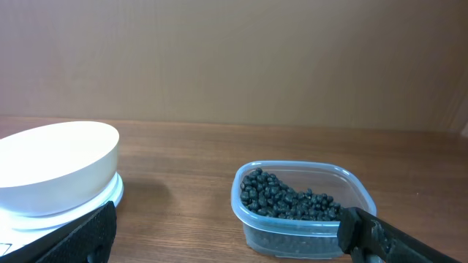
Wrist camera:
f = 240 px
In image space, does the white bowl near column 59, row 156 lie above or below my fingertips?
Above
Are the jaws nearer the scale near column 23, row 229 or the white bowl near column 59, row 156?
The scale
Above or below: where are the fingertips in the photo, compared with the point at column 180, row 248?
Above
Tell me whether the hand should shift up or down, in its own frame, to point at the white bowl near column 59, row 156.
Down
